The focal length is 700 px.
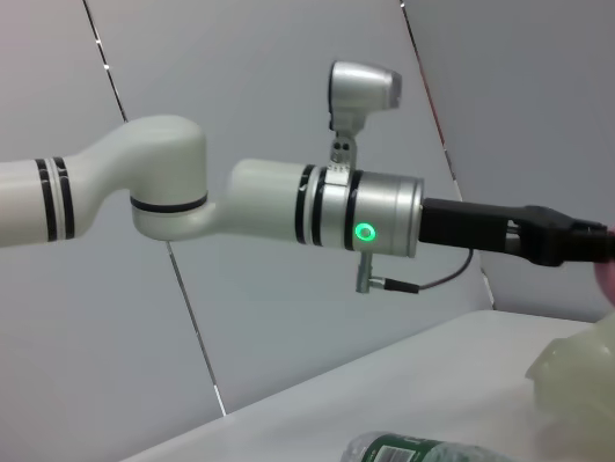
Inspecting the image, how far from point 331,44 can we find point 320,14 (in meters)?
0.041

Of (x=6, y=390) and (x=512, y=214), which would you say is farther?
(x=6, y=390)

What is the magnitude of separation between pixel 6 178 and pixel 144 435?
480 mm

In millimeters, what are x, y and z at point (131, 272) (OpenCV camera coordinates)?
(-216, 51, 857)

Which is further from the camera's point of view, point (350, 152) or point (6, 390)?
point (6, 390)

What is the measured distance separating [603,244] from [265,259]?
504mm

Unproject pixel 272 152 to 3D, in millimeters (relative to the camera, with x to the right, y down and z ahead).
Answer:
(-45, -103, 910)

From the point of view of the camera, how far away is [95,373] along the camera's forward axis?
84.5cm

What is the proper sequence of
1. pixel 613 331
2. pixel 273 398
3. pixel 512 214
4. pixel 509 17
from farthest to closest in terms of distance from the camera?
pixel 273 398 > pixel 509 17 > pixel 613 331 > pixel 512 214

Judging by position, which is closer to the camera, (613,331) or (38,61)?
(613,331)

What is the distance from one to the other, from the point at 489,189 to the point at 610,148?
226 millimetres

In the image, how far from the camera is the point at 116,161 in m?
0.502

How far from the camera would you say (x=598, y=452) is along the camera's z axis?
511 millimetres

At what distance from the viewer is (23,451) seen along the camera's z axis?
822 mm

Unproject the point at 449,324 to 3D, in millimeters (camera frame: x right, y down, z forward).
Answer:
(195, 129, 967)

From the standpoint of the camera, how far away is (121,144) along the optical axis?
50.4 centimetres

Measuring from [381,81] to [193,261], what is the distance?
470mm

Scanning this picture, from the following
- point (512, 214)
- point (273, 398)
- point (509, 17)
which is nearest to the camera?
point (512, 214)

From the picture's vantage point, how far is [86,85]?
83.8cm

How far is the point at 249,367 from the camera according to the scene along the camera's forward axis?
2.974ft

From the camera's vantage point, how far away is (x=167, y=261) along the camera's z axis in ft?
2.859

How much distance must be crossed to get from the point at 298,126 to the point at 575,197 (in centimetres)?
35.2

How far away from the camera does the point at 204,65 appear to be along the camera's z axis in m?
0.883
